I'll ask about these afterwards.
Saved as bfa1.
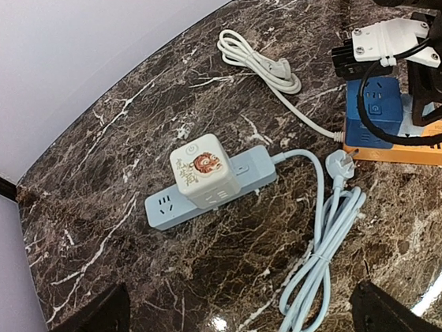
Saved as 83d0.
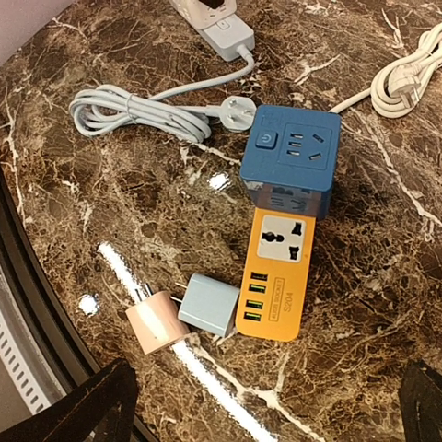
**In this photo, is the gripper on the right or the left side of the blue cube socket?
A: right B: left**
B: left

